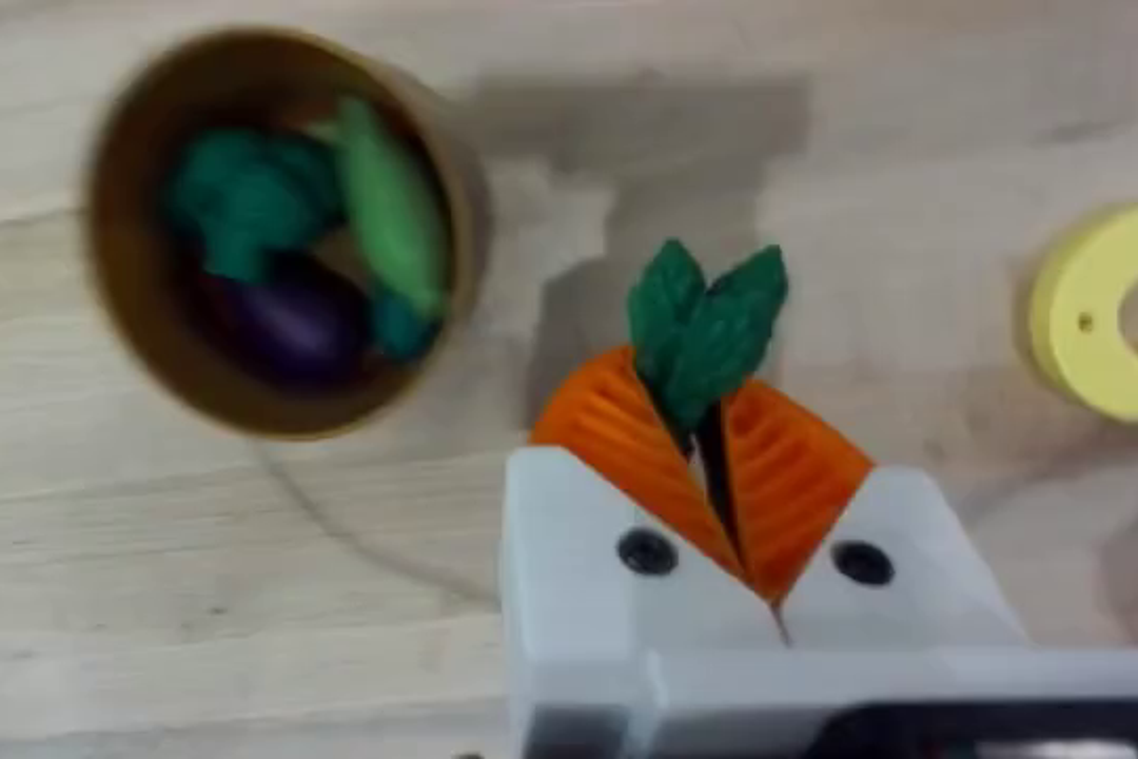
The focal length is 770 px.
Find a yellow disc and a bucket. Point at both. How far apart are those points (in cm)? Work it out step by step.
Yellow disc: at (1101, 313), depth ≈ 32.2 cm
Bucket: at (279, 228), depth ≈ 29.8 cm
Difference in the image plane ≈ 34.0 cm
Depth difference = 32.2 - 29.8 = 2.4 cm
Total distance = sqrt(difference in the image plane^2 + depth difference^2) = sqrt(34.0^2 + 2.4^2) = 34.1 cm
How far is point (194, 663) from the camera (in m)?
0.40
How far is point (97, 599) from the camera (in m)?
0.40
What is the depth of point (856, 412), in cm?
35.2
